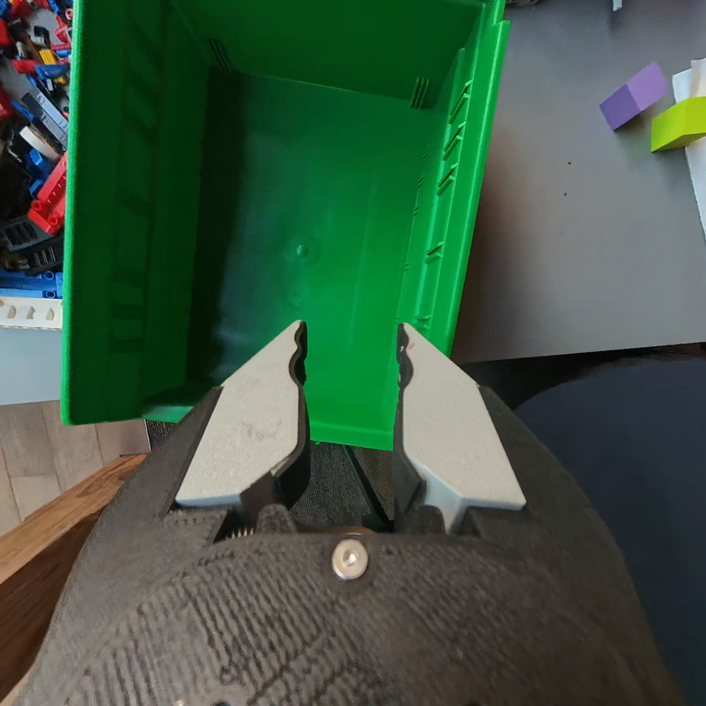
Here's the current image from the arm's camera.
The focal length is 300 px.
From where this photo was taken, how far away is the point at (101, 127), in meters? About 0.164 meters from the camera.
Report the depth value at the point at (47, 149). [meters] About 0.237 meters.
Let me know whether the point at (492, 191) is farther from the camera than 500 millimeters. Nope.
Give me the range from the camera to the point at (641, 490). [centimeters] Somewhere near 17.4 centimeters.
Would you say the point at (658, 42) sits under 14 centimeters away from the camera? Nope.
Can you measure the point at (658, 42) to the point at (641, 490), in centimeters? The distance is about 35.4 centimeters.
